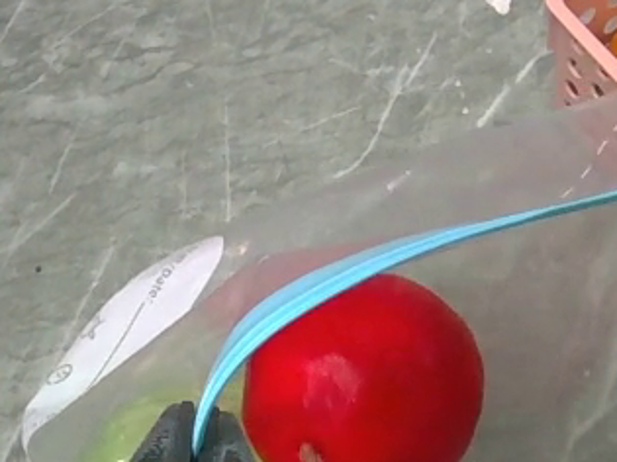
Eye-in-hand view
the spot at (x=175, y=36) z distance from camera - 466 mm.
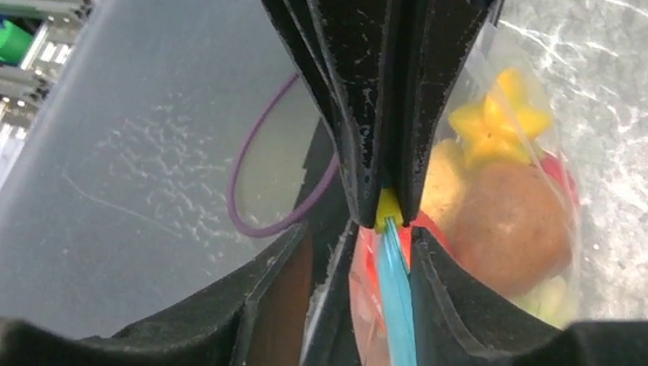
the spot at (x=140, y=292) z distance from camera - 492 mm.
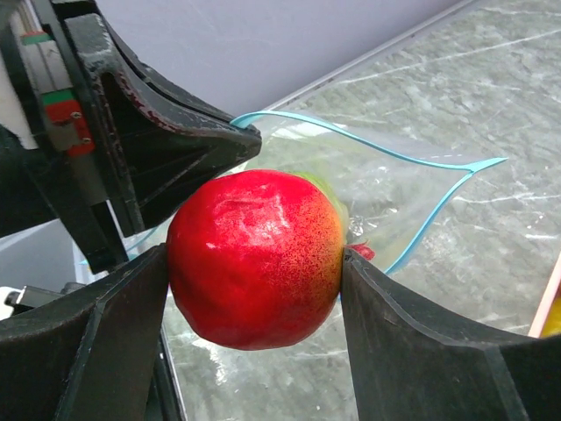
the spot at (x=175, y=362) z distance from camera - 387 mm.
